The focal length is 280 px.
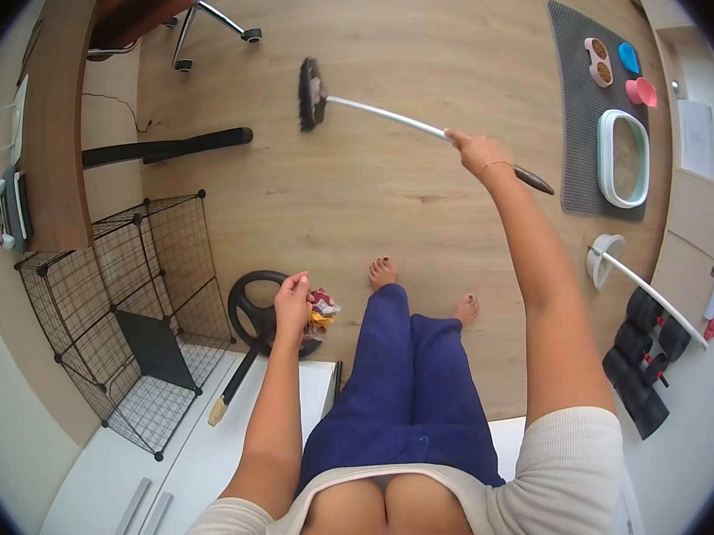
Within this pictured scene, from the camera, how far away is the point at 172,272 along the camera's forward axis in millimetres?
803

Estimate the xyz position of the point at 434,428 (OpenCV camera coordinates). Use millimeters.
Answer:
(139, 284, 411)

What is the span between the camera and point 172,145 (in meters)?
0.824

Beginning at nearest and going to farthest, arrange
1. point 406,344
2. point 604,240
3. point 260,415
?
1. point 260,415
2. point 406,344
3. point 604,240

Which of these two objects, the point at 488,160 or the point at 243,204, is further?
the point at 243,204

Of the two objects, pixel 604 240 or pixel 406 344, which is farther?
pixel 604 240

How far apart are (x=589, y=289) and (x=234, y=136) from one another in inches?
62.13

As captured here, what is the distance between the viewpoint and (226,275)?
104.8 cm

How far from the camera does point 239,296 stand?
3.561 feet

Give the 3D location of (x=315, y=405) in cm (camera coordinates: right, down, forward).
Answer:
(-14.0, 46.9, 84.3)

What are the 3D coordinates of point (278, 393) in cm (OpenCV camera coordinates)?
(-11.6, 18.8, 36.7)

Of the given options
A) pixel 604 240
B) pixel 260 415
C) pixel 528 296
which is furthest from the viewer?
pixel 604 240

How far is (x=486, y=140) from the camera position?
1.212 ft

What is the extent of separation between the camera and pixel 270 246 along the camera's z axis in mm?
983

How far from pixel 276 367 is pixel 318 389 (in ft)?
2.020

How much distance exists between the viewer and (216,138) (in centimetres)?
82.0

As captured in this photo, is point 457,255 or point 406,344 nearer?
point 406,344

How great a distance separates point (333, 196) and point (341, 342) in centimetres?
60.9

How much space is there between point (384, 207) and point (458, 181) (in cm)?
26.8

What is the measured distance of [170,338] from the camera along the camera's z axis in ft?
2.559

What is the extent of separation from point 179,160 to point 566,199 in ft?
4.909

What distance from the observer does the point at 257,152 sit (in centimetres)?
84.6

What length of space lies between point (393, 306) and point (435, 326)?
22.8 centimetres
